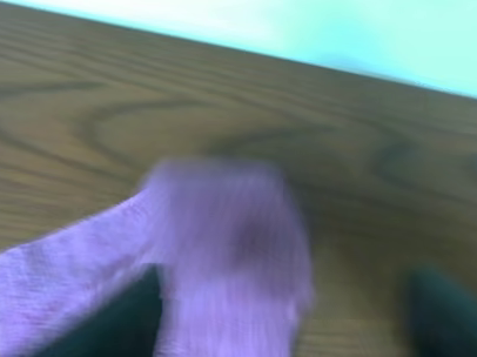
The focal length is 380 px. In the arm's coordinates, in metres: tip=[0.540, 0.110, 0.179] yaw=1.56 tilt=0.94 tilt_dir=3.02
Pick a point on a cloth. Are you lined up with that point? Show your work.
Cloth: pixel (208, 221)
Spot straight below the gripper: (238, 335)
Offset right in the image ~ -0.027 m
Offset up in the image ~ 0.074 m
Image right, in the arm's axes = (cos(yaw), sin(yaw)) = (cos(1.56), sin(1.56)) = (0.011, 1.000)
Image up, in the arm's axes = (-sin(yaw), cos(yaw)) = (-1.000, 0.011)
Move = offset right * image right + offset up * image up = -0.027 * (0.011, 1.000) + 0.074 * (-1.000, 0.011) = (-0.074, -0.026) m
New position = tip + move = (0.540, 0.110) + (-0.074, -0.026) = (0.466, 0.084) m
Distance to move = sqrt((-0.074)**2 + (-0.026)**2) = 0.078 m
Lined up (within 0.02 m)? 0.078 >= 0.02, so no
